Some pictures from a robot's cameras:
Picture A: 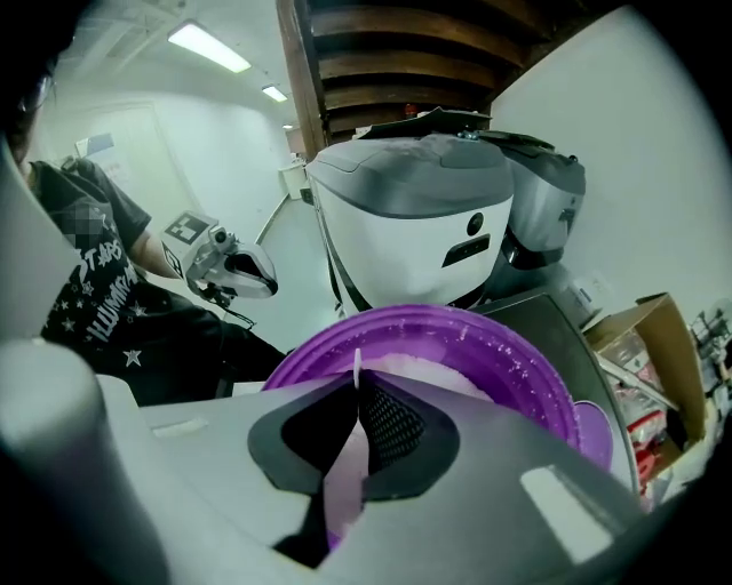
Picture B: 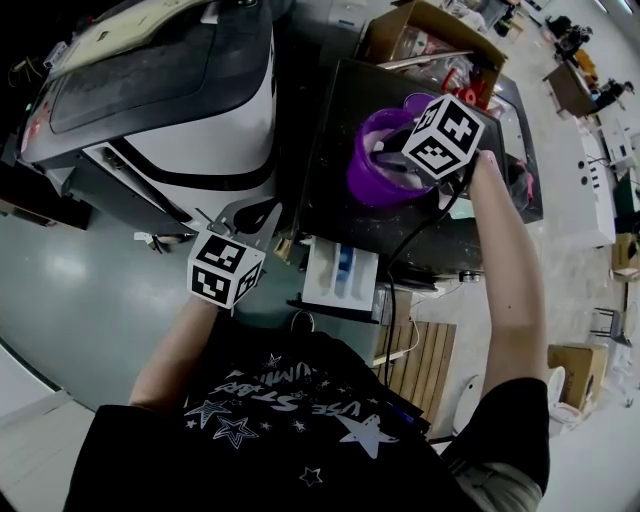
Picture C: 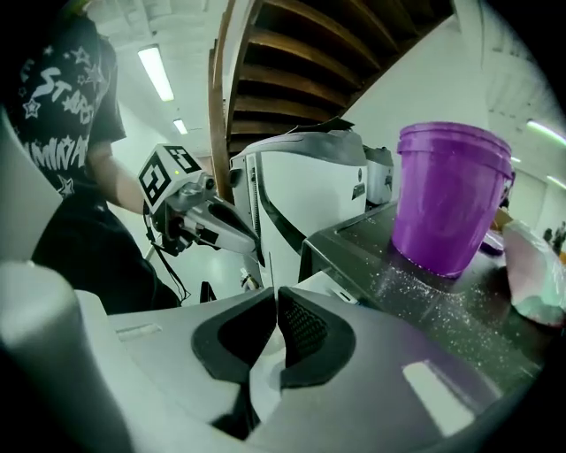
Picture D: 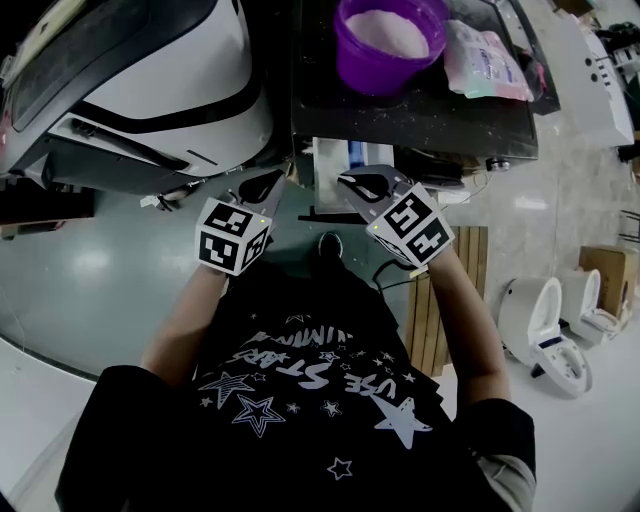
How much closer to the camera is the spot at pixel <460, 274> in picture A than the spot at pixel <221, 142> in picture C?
725 millimeters.
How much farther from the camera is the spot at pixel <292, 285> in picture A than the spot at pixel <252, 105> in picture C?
660 millimeters.
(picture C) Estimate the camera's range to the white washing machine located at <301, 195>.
431 millimeters.
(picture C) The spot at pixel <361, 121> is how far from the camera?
1099 millimeters.
